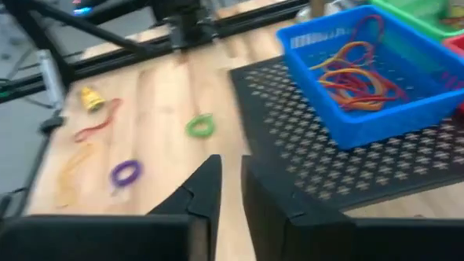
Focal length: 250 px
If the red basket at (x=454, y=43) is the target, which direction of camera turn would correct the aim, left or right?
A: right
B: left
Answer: A: right
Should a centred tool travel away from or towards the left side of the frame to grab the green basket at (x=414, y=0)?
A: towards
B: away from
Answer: B: away from
